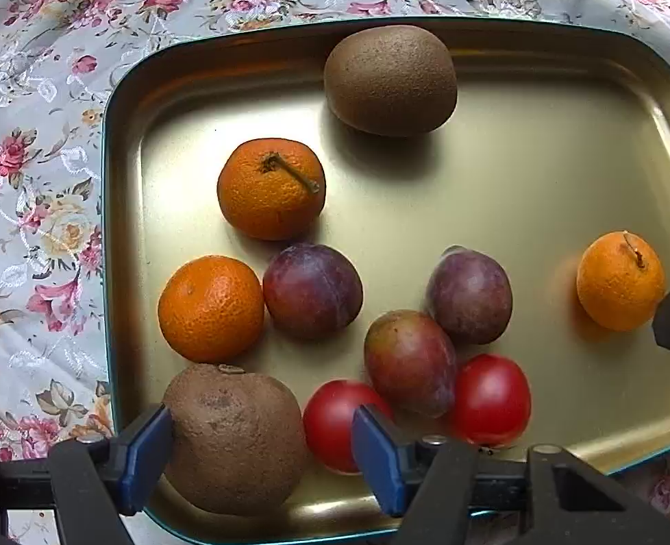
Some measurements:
1. How far does the camera sit from the gold tray seen at (566, 158)?
A. 24.0 centimeters
B. 91.1 centimeters
C. 46.7 centimeters
D. 177.6 centimeters
A
2. What's the distance to point (429, 149) from the camera position?
A. 15.6 centimeters
B. 23.4 centimeters
B
3. More than 30 centimeters between the camera and point (245, 395)?
A. No
B. Yes
A
4. How far is the gold tray seen at (566, 158) away from the brown kiwi seen at (234, 438)?
A. 13.7 centimeters
B. 9.0 centimeters
C. 20.7 centimeters
D. 31.4 centimeters
C
5. Can you tell me whether the brown kiwi seen at (234, 438) or point (12, 304) is closer to the camera?
A. point (12, 304)
B. the brown kiwi seen at (234, 438)
B
6. From the camera's point of view, which is nearer: point (584, 517) or point (176, 104)?
A. point (584, 517)
B. point (176, 104)
A
7. Please report the distance between the lens and point (81, 33).
A. 49.6 centimeters
B. 24.6 centimeters
B
8. Depth reading at point (178, 222)?
A. 44.5 centimeters
B. 21.4 centimeters
C. 10.3 centimeters
B
